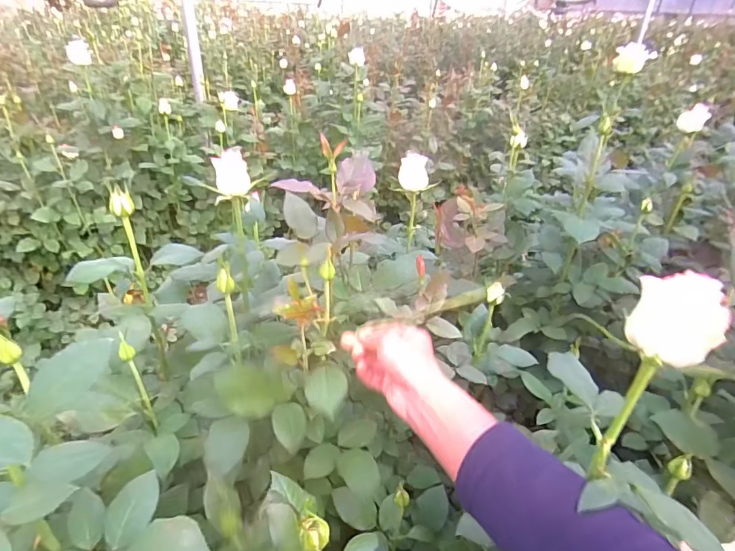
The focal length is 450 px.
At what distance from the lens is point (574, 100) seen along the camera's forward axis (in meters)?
2.194

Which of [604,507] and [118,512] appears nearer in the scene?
[604,507]

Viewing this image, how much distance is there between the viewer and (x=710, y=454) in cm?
49.6

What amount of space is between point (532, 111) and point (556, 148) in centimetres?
20.3

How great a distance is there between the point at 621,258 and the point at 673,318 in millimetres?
599

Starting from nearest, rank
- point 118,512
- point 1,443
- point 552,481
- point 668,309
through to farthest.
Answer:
point 1,443 → point 668,309 → point 552,481 → point 118,512

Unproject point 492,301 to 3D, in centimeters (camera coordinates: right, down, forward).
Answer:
(17.1, 3.6, 62.0)

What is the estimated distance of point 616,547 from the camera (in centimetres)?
28.7

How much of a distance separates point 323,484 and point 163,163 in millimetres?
1142

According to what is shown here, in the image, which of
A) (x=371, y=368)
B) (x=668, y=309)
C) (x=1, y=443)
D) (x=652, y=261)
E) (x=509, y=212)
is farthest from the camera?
(x=509, y=212)

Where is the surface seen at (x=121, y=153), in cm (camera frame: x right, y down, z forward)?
(-75.4, -37.4, 139.2)

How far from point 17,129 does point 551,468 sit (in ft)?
5.236

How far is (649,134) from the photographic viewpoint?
2242 millimetres

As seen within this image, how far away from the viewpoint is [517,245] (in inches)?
36.46

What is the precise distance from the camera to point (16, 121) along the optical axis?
1290mm

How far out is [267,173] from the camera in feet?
5.330

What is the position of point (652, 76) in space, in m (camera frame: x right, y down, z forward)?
(1.457, -1.020, 2.320)

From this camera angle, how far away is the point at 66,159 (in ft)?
4.322

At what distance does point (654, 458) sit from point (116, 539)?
0.674 meters

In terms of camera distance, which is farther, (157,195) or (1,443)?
(157,195)

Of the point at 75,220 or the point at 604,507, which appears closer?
the point at 604,507

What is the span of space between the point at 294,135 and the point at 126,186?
57.2 centimetres

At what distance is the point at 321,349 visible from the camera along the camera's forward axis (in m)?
0.468
